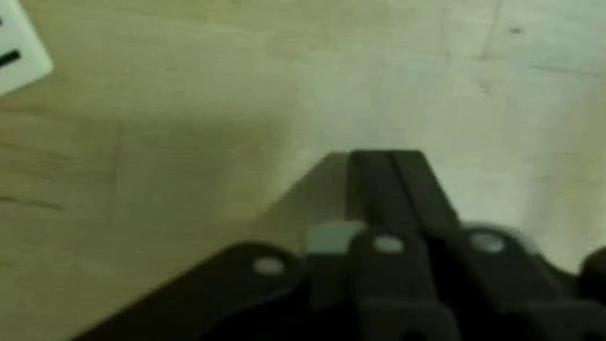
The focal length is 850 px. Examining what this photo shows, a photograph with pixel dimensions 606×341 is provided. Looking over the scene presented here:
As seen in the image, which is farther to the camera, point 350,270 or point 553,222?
point 553,222

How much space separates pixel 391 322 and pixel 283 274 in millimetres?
22

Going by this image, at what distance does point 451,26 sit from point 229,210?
0.190 feet

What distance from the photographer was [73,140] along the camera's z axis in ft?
0.545

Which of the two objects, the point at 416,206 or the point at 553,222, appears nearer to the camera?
the point at 416,206

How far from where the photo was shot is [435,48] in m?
0.169

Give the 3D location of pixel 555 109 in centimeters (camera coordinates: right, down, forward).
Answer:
(5.1, -1.3, 17.8)

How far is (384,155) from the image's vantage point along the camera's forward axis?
0.544 feet

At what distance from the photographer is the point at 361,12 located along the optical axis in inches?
6.43

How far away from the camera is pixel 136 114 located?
0.544 ft

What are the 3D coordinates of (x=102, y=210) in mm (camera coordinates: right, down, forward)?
(-41, 8, 173)

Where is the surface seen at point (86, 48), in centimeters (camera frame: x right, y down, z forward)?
(-4.1, -2.3, 15.9)

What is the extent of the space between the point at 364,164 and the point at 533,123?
0.039 metres

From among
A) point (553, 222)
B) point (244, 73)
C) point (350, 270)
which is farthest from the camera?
point (553, 222)

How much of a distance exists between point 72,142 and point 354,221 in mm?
57

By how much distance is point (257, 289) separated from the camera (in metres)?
0.115

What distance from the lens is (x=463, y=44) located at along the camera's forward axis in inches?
6.65

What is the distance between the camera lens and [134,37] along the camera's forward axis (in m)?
0.159

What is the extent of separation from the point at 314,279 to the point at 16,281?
80 mm

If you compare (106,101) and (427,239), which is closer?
(427,239)

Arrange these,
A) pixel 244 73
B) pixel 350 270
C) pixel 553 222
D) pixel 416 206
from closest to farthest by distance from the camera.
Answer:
pixel 350 270 < pixel 416 206 < pixel 244 73 < pixel 553 222

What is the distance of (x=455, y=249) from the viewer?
13.1cm
